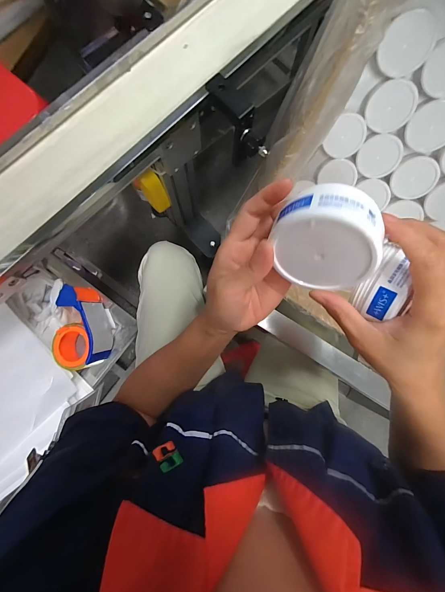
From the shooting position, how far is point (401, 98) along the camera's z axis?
0.43 m

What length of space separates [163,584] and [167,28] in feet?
2.01

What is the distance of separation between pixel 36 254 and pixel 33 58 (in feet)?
3.27

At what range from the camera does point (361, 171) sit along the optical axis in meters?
0.52

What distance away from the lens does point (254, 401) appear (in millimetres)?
340

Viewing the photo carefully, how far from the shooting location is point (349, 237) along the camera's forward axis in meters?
0.17

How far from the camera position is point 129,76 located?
0.40 m

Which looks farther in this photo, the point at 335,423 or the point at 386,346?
the point at 335,423

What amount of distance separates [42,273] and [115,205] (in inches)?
21.63

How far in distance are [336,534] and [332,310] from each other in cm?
14.8

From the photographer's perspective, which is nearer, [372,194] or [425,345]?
[425,345]

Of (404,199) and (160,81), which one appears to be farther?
(404,199)

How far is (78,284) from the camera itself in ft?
1.87

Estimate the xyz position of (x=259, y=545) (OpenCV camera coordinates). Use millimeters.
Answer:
(25, 170, 182)

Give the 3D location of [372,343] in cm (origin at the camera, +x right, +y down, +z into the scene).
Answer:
(11.8, 3.7, 21.0)

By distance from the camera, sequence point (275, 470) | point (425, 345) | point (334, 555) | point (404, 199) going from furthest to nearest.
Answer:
point (404, 199), point (275, 470), point (425, 345), point (334, 555)

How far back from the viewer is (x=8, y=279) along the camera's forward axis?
37.0 centimetres

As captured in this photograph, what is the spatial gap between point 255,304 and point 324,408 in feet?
1.13

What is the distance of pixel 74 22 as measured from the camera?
1005 millimetres

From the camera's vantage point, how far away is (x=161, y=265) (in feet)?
1.64

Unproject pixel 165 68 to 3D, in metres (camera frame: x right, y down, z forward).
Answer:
(-0.087, -0.347, 0.407)

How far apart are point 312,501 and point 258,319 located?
5.66 inches

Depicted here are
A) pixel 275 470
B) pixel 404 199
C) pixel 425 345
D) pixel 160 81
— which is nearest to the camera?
pixel 425 345
